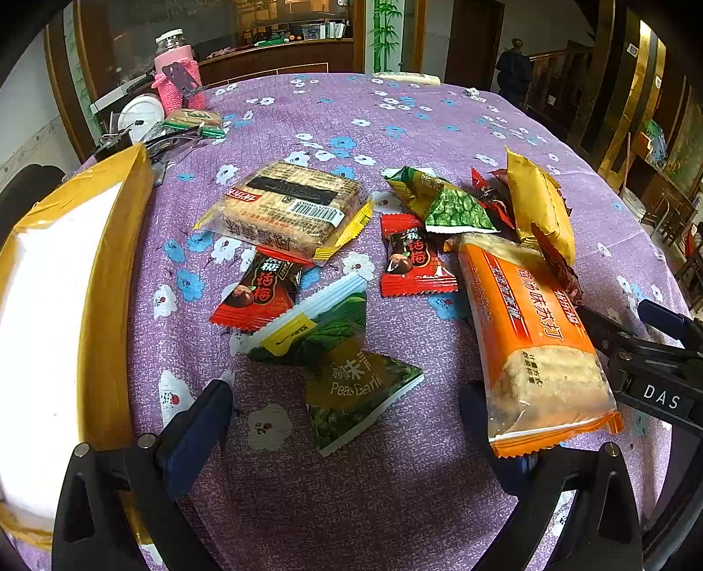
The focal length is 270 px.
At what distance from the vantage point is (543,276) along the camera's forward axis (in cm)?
11.4

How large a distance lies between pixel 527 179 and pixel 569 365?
0.422 feet

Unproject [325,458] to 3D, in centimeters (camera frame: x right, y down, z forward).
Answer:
(-1.0, 6.7, 9.0)

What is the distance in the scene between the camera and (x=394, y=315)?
0.132 meters

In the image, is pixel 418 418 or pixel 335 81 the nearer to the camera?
pixel 418 418

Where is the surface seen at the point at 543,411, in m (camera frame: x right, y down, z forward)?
(0.058, 0.036, 0.060)

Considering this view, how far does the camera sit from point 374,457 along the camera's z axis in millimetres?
92

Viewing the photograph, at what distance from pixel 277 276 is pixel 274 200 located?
0.057 metres

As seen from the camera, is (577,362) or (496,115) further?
(496,115)

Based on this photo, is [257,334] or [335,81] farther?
[335,81]

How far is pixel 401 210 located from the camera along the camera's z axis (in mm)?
178

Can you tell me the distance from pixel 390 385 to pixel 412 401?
1.4 centimetres

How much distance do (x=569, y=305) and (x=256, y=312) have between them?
14.7cm

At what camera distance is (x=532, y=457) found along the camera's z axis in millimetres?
53

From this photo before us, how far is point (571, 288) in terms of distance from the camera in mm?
103

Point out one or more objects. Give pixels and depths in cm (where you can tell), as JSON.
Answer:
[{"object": "orange cracker pack", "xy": [533, 334], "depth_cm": 8.3}, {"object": "yellow-taped box", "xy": [62, 308]}]

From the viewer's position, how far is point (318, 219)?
142 millimetres

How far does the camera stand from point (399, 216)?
0.170 meters
